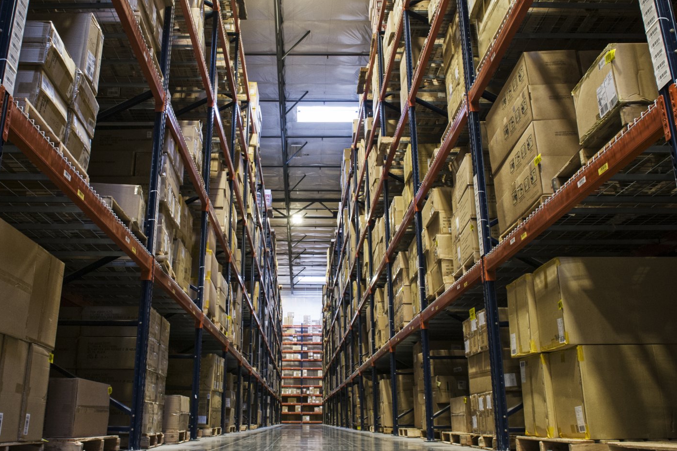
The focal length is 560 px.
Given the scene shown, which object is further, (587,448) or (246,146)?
(246,146)

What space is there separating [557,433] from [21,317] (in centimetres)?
361

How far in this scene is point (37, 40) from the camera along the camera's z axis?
3.20 meters

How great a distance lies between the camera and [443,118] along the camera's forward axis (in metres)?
8.16

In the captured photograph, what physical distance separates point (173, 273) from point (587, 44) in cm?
472

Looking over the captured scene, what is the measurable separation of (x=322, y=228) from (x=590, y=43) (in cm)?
1970

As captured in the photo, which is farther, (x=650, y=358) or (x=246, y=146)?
(x=246, y=146)

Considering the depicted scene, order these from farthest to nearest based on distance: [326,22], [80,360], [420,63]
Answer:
[326,22] > [420,63] > [80,360]

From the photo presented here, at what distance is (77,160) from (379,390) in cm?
893

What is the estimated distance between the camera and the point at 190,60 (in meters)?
6.93

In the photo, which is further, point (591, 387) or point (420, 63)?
point (420, 63)

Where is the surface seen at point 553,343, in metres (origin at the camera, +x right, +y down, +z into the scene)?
(1.50, 0.82, 4.12)

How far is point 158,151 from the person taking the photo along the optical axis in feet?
17.5

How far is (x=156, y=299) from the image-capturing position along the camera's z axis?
665 cm

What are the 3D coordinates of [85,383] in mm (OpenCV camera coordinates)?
(-1937, 1207, 4242)

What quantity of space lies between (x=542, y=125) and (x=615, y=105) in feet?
3.03

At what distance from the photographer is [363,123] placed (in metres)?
12.3

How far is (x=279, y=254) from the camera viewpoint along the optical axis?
89.9 feet

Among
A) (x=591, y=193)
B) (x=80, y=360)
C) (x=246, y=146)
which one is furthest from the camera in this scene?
(x=246, y=146)

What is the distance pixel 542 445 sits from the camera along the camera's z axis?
413 centimetres

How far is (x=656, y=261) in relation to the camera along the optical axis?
400 centimetres

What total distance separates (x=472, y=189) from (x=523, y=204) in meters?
1.05

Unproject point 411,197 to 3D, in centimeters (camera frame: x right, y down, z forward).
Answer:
(103, -40, 805)
